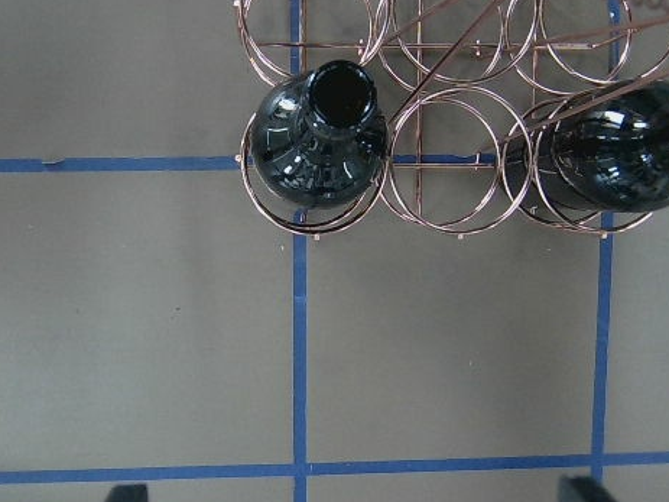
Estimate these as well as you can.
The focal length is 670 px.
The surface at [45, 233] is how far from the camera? The surface at [45, 233] sits 19 inches from the camera.
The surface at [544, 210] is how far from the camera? Seen from the camera, the surface at [544, 210] lies at a depth of 20 inches.
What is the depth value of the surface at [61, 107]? The camera is separated from the surface at [61, 107] by 19 inches.
